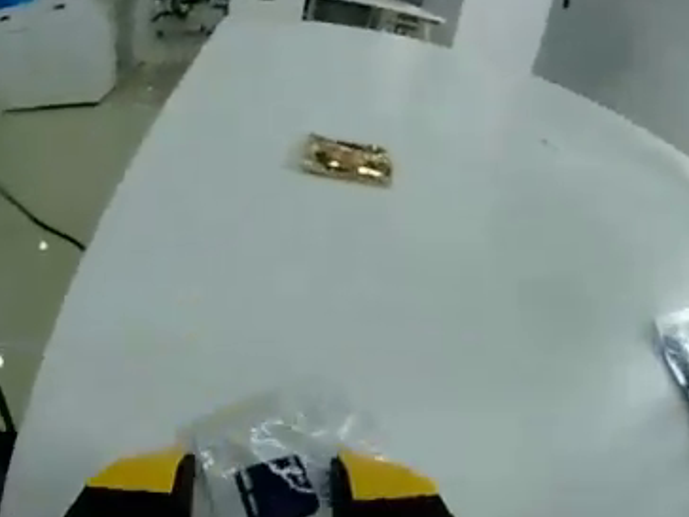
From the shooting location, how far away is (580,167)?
42.8cm

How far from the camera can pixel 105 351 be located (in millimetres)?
134

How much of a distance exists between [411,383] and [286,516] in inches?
2.89

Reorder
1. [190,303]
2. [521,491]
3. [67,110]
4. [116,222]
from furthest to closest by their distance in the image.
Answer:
[67,110]
[116,222]
[190,303]
[521,491]

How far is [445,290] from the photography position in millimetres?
205

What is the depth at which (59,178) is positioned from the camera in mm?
1376

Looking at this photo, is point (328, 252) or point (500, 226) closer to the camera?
point (328, 252)

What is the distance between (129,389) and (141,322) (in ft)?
0.106

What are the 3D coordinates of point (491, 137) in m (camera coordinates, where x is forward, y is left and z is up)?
(0.407, -0.165, 0.131)

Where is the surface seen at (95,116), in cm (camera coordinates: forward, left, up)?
(184.9, 136.9, 83.6)

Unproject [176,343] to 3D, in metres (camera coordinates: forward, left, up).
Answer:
(0.147, 0.066, -0.034)

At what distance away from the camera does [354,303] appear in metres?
0.184

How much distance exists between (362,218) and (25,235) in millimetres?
1436

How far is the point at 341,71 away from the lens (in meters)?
0.486

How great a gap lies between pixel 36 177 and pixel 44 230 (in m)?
0.433

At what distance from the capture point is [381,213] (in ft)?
0.806

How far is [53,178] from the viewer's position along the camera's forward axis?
1374 millimetres

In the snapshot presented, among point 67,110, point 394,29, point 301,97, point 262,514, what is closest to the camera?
point 262,514

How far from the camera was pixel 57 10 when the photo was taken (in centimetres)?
148.4

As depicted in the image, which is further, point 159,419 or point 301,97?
point 301,97

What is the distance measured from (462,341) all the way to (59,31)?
2.512 m

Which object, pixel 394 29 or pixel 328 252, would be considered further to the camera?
pixel 394 29

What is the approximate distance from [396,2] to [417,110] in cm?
245.8
